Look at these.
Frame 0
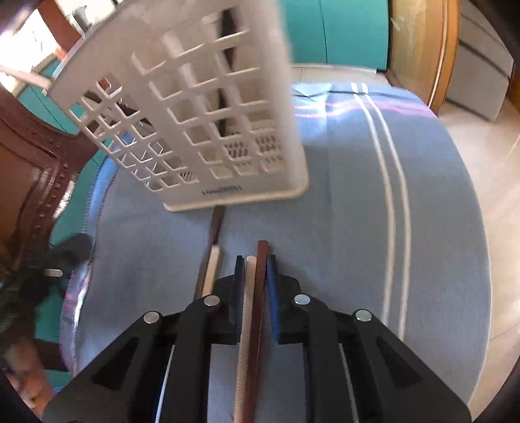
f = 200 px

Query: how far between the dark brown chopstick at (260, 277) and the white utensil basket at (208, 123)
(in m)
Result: 0.093 meters
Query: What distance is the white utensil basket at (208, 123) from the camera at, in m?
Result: 0.093 meters
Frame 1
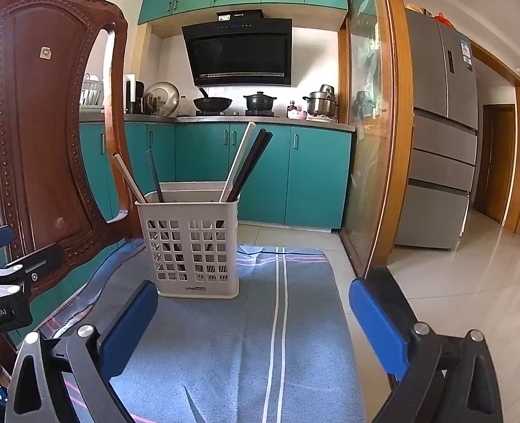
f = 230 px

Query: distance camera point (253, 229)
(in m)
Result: 1.683 meters
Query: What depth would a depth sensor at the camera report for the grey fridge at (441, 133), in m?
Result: 1.230 meters
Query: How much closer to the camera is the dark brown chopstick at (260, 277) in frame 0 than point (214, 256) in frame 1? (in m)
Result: 0.189 meters
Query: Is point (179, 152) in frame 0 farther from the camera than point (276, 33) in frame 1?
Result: no
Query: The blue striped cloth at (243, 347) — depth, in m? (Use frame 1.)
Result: 0.242 meters
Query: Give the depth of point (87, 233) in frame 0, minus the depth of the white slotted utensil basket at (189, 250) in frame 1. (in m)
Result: -0.106 meters
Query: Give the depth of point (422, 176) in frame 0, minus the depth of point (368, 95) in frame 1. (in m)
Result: -1.097 meters
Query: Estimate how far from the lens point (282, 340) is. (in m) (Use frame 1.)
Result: 0.252 meters
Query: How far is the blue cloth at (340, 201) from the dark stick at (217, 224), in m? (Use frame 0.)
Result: 0.093 meters
